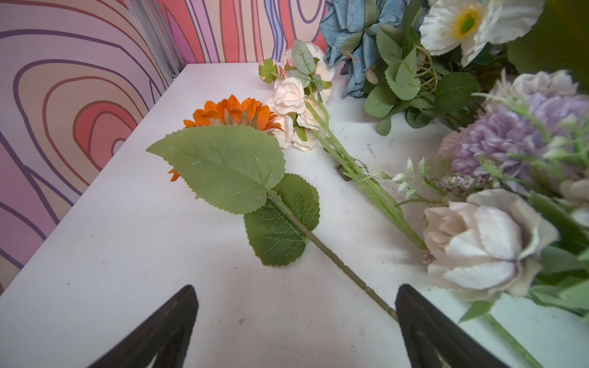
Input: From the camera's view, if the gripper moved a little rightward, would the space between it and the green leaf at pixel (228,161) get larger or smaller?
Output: larger
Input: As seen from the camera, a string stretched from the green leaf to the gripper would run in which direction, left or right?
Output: right
